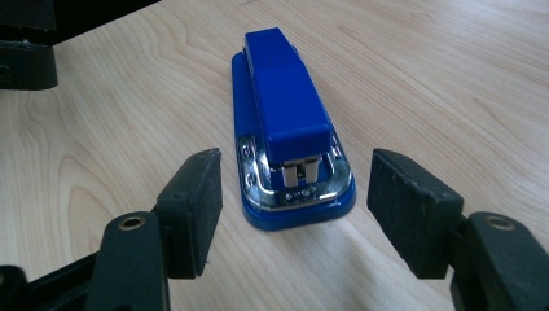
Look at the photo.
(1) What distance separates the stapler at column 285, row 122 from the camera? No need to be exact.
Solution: 10 cm.
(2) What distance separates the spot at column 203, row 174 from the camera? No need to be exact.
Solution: 8 cm.
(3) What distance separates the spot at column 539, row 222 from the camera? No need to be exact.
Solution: 13 cm.
